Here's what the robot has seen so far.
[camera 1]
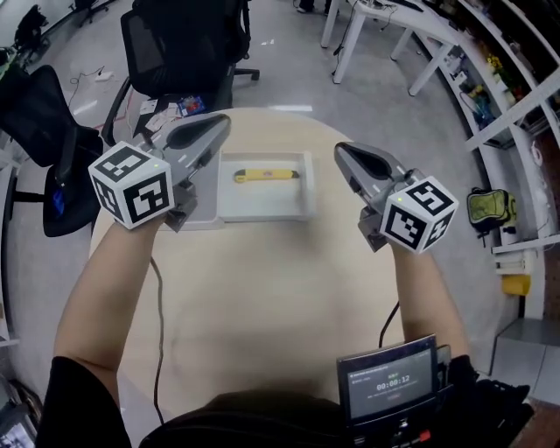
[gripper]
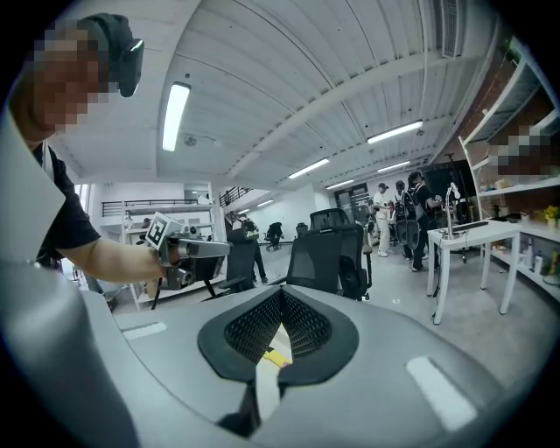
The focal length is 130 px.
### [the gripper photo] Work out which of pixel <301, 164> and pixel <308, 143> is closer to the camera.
pixel <308, 143>

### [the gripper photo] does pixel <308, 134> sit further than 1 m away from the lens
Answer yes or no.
yes

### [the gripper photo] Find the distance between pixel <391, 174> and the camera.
4.31 m

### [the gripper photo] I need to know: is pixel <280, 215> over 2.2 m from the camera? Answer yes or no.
yes

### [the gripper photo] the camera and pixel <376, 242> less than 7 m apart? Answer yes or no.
yes

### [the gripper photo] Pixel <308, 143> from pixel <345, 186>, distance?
3.06 m

